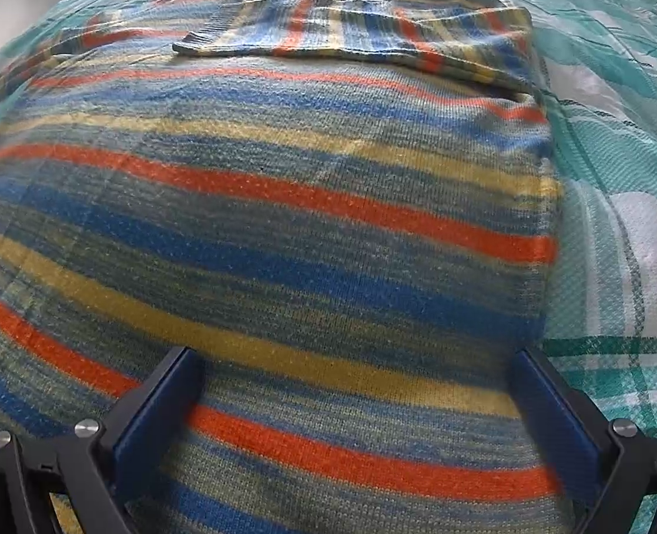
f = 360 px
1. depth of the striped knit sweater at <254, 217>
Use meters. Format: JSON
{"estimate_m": 0.109}
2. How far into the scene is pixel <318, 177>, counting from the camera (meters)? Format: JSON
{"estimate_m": 0.118}
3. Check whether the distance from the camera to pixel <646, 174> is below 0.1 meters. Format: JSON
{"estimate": false}
